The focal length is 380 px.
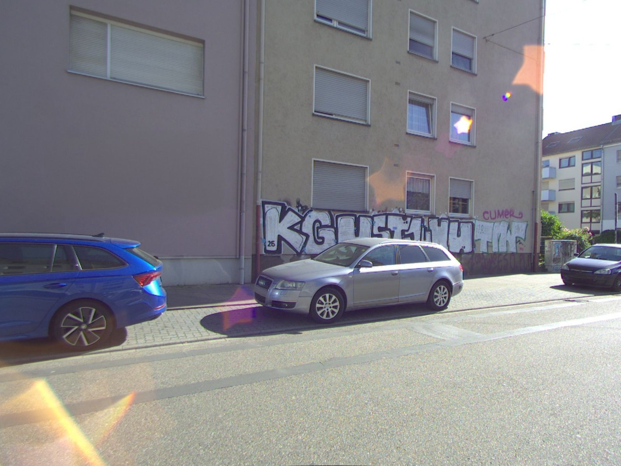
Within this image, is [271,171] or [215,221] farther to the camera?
[271,171]

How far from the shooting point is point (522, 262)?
54.1ft

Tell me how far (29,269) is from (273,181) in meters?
6.77

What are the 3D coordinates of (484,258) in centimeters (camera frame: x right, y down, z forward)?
(714, 101, 1532)

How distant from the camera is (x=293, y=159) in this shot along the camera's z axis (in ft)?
37.4

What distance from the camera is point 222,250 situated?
10.4 metres

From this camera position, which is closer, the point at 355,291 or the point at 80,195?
the point at 355,291

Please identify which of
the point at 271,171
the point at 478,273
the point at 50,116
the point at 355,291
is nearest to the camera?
the point at 355,291

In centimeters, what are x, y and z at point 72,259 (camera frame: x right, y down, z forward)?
(-310, 34, 517)

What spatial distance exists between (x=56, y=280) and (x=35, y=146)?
5.01 meters

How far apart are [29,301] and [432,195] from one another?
1226 cm

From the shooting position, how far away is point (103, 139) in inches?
367

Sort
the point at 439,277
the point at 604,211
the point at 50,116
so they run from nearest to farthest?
the point at 439,277, the point at 50,116, the point at 604,211

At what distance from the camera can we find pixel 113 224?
9.28 meters

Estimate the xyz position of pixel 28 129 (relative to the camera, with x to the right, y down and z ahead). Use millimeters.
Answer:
(-6006, -2115, 8533)

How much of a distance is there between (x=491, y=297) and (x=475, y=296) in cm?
39

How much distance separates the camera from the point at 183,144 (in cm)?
992

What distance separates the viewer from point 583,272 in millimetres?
11713

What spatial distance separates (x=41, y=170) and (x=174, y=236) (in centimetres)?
303

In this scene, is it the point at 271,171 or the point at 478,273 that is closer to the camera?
the point at 271,171

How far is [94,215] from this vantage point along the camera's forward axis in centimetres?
912

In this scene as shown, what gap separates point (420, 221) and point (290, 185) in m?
5.21

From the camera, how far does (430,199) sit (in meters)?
14.0
